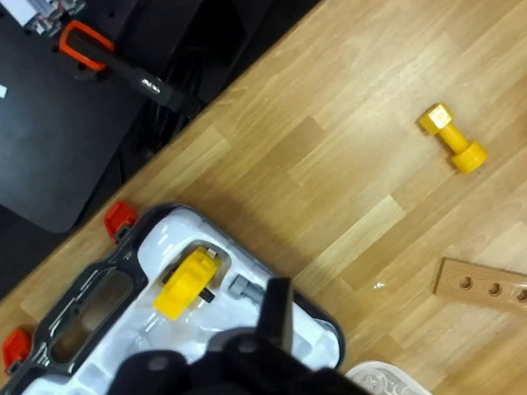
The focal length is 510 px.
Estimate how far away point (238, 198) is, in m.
0.479
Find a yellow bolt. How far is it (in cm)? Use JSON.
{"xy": [454, 139], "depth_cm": 46.6}
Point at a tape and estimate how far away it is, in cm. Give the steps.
Pixel: (185, 282)
Edge pixels: (162, 314), (216, 256)
Apparent size = √((216 - 162)² + (314 - 256)²) = 79 px
True size ≈ 6.7 cm
Depth = focal length × true size / apparent size = 510 × 6.7 / 79 = 43.3 cm
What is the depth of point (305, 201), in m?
0.485
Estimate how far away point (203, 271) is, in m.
0.426
